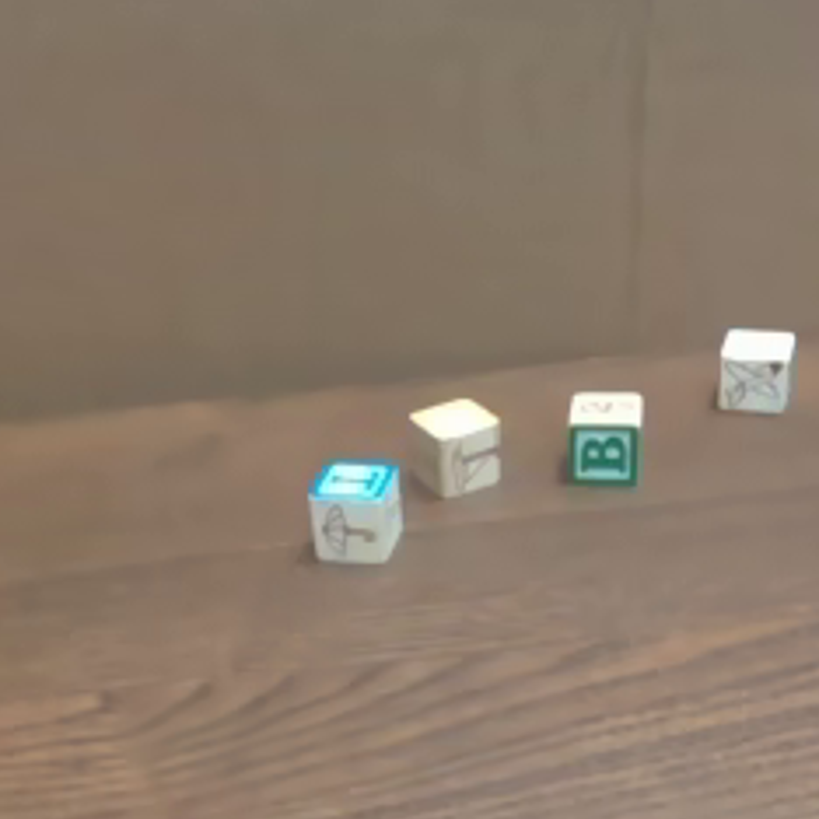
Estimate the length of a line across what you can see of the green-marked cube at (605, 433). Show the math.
Physical span ~ 4.0 cm
Edges: (605, 393), (605, 484)
Span in pixels = 484 - 393 = 91 px
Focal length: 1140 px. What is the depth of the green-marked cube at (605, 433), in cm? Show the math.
Distance = focal length * physical span / span in pixels = 1140 * 4.0 / 91 = 50.1 cm
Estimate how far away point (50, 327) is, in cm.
63.4
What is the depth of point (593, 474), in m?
0.497
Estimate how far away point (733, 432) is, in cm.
53.1
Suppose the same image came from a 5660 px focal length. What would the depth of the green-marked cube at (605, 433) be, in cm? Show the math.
Distance = focal length * physical span / span in pixels = 5660 * 4.0 / 91 = 248.8 cm
